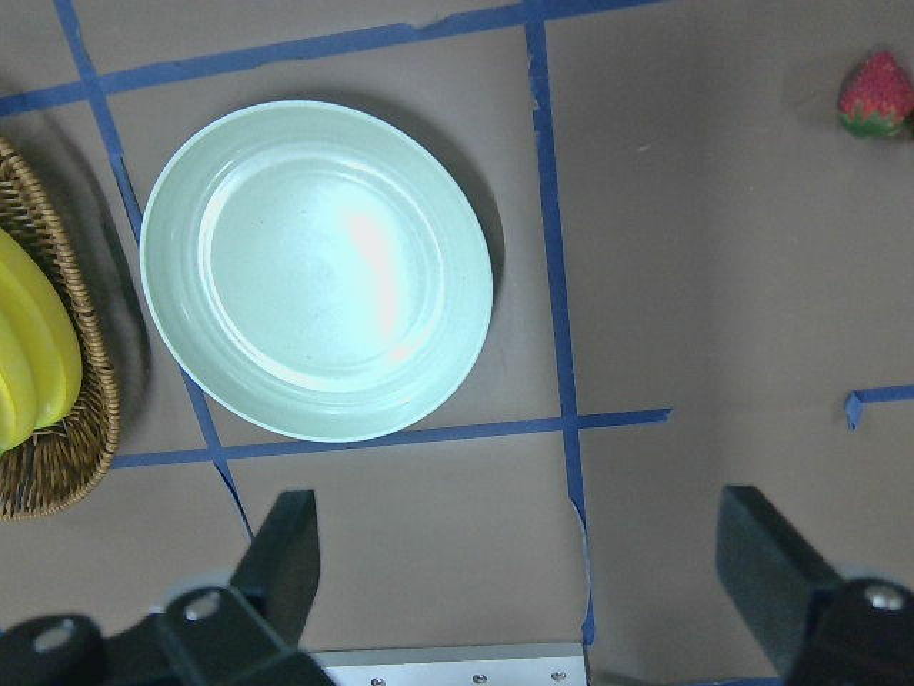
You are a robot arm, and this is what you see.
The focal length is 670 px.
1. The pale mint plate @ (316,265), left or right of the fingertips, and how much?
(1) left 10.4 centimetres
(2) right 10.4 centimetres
1
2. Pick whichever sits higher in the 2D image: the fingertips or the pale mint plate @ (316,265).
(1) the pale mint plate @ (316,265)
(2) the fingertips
1
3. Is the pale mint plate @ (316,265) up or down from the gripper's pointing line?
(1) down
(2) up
2
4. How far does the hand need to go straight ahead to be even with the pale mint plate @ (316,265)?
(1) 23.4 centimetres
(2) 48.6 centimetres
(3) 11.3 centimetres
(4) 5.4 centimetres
1
